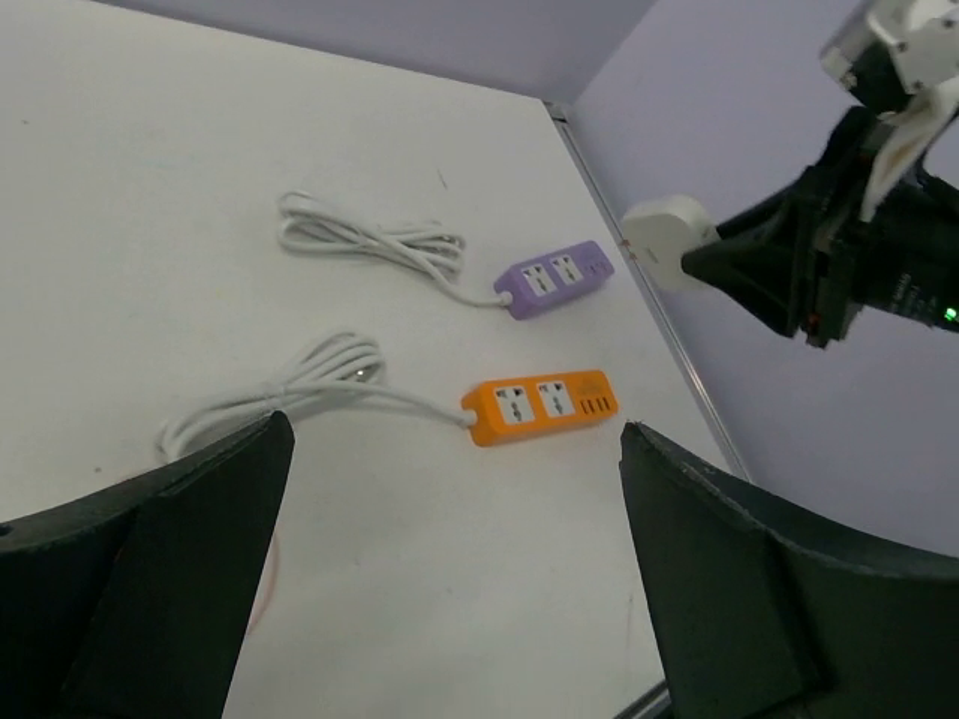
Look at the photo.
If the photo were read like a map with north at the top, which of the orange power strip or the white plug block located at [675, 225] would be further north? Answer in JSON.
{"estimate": "the white plug block"}
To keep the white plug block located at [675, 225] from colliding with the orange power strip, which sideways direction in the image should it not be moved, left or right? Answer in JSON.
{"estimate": "left"}
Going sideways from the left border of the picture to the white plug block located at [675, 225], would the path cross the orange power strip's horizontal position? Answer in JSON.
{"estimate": "yes"}
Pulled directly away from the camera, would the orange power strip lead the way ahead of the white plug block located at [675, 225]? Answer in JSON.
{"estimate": "yes"}
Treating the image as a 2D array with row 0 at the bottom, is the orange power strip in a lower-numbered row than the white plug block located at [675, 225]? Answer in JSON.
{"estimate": "yes"}
